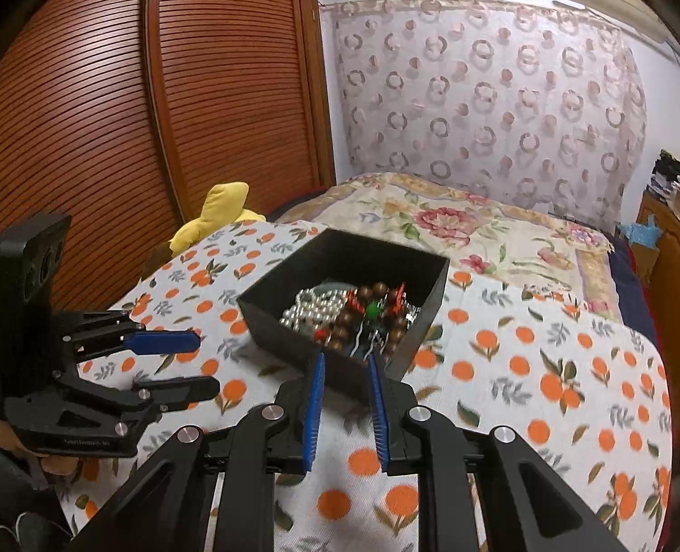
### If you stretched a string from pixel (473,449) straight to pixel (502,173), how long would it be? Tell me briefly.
The distance from pixel (473,449) to pixel (502,173) is 205.8 centimetres.

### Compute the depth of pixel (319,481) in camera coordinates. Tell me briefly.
Along the camera's viewing axis, pixel (319,481) is 14.0 centimetres out.

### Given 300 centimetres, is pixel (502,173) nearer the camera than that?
yes

